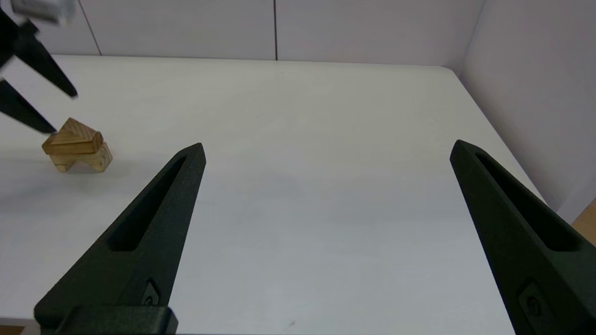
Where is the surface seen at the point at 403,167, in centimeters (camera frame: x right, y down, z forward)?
(13.7, 0.1, 41.2)

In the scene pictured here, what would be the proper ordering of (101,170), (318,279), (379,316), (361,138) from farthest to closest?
(361,138) → (101,170) → (318,279) → (379,316)

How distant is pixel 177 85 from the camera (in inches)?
23.18

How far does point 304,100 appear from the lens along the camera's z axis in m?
0.549

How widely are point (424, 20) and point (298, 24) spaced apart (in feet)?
0.760

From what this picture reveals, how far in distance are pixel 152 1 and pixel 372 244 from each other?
0.567m

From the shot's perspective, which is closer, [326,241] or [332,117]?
[326,241]

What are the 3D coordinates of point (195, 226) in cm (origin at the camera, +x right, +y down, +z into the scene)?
(-10.7, 6.2, 33.4)

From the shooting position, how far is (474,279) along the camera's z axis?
29.0 centimetres

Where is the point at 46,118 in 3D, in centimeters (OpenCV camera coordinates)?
(-39.5, -7.8, 49.6)

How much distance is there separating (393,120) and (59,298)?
19.46 inches

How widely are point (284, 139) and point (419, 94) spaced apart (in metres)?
0.279

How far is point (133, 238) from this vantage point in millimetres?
84

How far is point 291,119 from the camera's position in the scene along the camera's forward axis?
0.501 metres

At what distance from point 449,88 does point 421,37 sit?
0.357 feet

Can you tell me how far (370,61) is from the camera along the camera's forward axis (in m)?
0.634

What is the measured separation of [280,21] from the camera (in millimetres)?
589

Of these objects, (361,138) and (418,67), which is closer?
(361,138)

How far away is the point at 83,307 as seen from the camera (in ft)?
0.198

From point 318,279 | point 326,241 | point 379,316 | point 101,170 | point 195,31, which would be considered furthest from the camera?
point 195,31

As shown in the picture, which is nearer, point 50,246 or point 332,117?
point 50,246

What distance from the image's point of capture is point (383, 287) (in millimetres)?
284

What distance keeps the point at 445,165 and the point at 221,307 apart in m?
0.322
